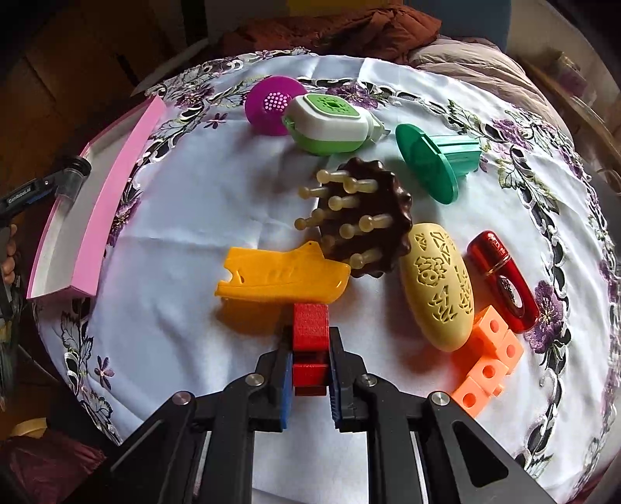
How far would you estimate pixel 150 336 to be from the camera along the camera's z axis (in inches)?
5.39

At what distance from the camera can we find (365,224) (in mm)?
99

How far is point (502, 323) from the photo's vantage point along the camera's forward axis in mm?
104

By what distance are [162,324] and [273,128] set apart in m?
0.19

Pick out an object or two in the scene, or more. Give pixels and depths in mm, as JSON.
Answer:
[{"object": "box", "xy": [116, 186], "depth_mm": 179}, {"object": "red capsule", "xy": [500, 275], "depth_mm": 114}, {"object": "brown pegged massager", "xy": [365, 225], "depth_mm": 99}, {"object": "magenta disc", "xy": [271, 103], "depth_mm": 169}, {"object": "yellow boat-shaped toy", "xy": [280, 277], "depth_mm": 120}, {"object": "red block", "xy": [309, 325], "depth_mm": 104}]

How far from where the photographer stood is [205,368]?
5.01 inches

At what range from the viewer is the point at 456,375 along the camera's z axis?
0.374ft

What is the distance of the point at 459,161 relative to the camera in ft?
0.46

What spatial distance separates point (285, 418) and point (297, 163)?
0.570 ft

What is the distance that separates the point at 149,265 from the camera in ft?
0.52

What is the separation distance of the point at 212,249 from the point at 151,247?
2.42 inches

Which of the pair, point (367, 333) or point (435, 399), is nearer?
point (435, 399)

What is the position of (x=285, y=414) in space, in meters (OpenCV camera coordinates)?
(-0.008, 0.047, 0.067)

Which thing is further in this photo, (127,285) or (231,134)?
(231,134)

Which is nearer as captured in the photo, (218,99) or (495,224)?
(495,224)

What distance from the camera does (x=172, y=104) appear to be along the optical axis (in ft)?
0.83

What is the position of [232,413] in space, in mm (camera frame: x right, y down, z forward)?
(-23, 43, 60)

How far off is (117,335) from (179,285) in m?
0.07
